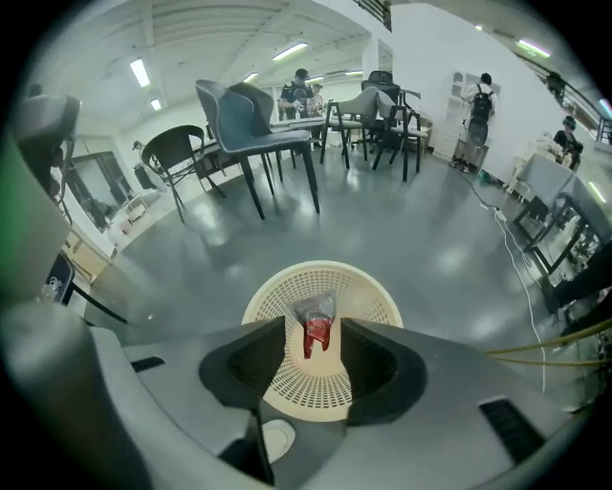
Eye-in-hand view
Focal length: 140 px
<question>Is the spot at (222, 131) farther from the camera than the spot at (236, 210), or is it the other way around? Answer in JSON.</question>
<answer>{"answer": "spot at (236, 210)"}</answer>
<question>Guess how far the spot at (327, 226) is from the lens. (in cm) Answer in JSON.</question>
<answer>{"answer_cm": 80.3}</answer>
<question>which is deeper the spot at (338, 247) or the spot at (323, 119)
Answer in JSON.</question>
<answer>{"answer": "spot at (323, 119)"}</answer>
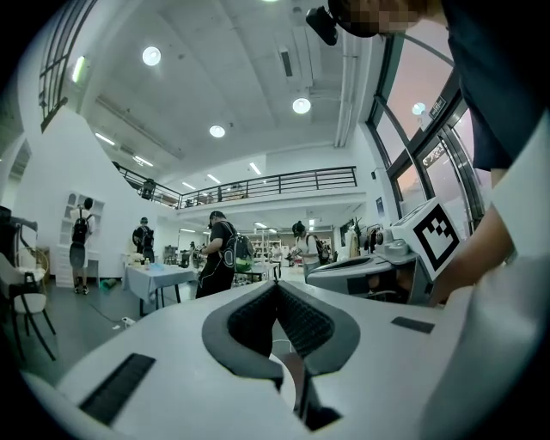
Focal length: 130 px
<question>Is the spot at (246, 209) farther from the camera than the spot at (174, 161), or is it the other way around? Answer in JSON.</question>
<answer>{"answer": "spot at (174, 161)"}</answer>
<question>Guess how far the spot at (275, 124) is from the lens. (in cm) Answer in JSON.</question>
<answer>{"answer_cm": 495.9}</answer>
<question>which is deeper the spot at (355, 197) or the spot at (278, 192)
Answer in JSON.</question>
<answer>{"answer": "spot at (278, 192)"}</answer>
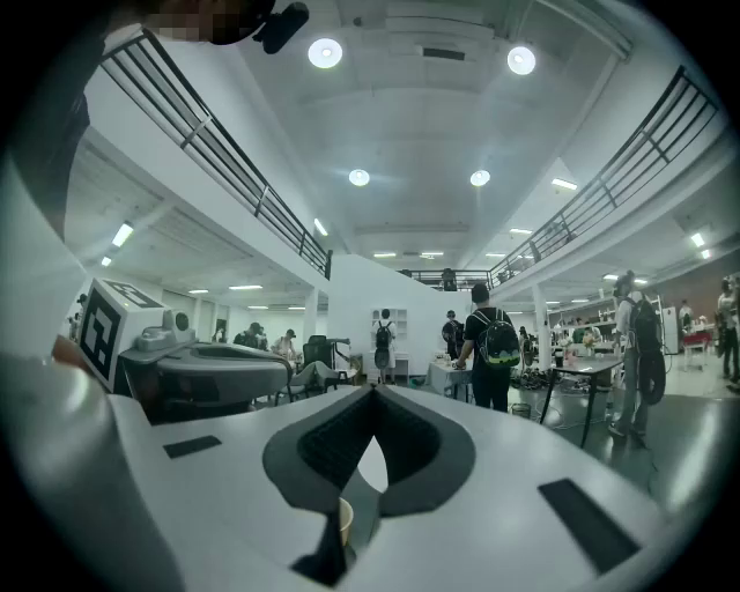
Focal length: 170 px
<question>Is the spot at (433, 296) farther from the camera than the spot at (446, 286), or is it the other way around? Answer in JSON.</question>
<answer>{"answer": "spot at (446, 286)"}</answer>
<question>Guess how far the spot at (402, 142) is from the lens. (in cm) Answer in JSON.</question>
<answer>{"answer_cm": 387.6}</answer>
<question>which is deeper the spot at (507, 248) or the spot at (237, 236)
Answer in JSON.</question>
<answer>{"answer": "spot at (507, 248)"}</answer>
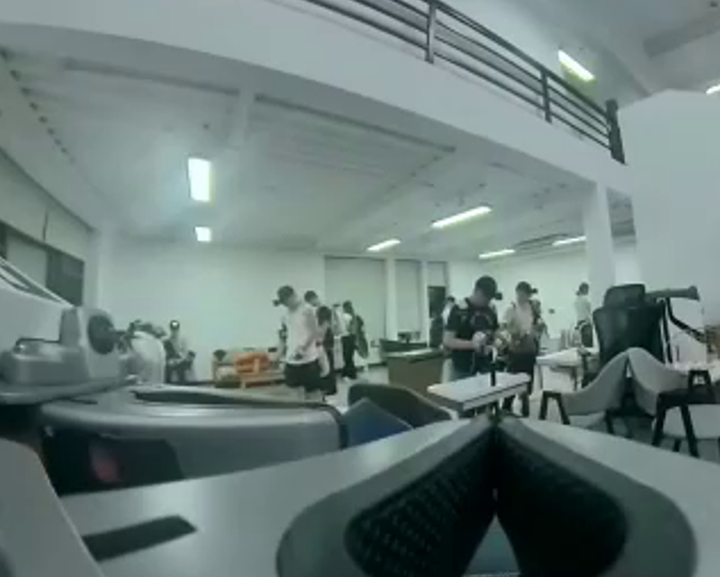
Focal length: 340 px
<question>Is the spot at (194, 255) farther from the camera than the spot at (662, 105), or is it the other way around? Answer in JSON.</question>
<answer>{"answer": "spot at (194, 255)"}</answer>
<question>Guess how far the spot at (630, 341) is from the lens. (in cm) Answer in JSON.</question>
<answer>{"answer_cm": 192.2}</answer>
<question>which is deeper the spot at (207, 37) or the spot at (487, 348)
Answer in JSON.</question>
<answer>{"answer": "spot at (487, 348)"}</answer>
